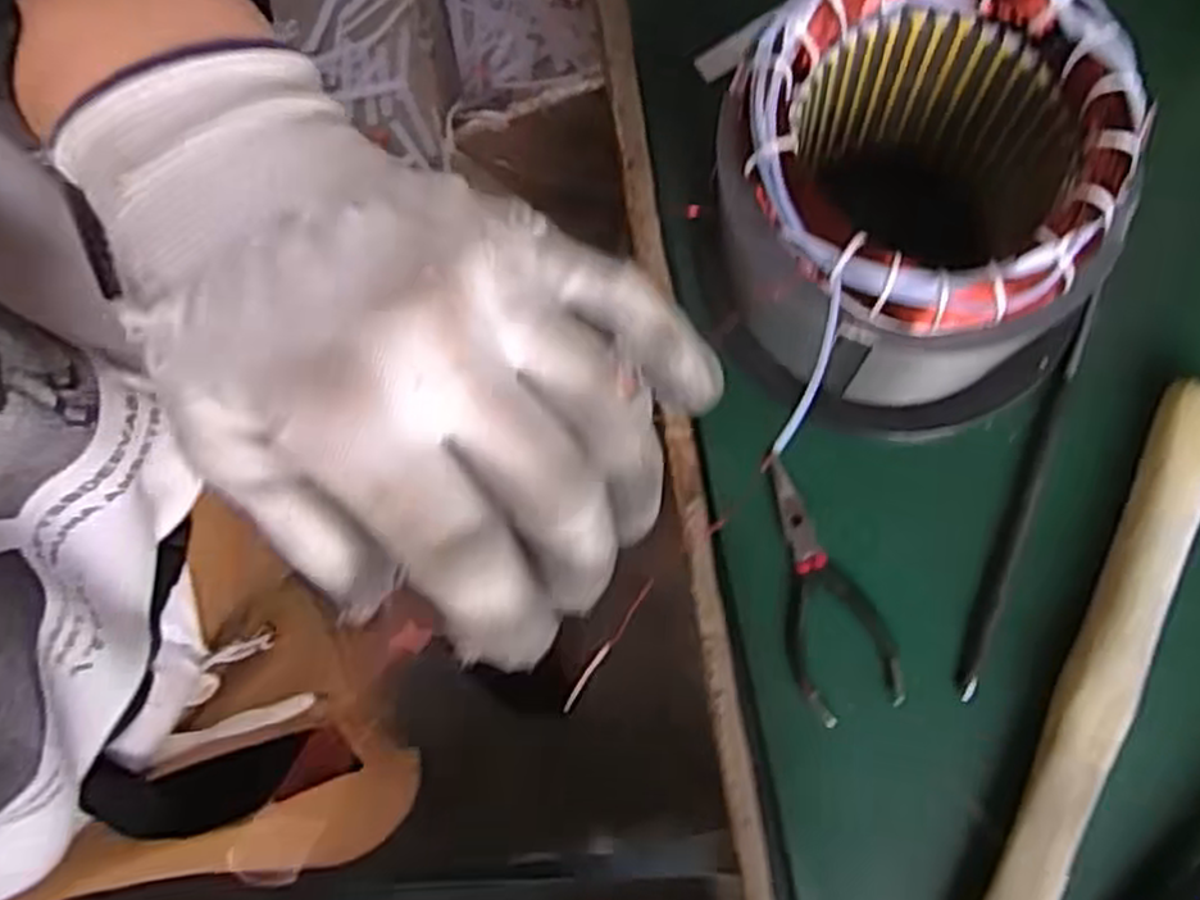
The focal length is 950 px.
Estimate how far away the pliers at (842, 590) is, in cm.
45.7
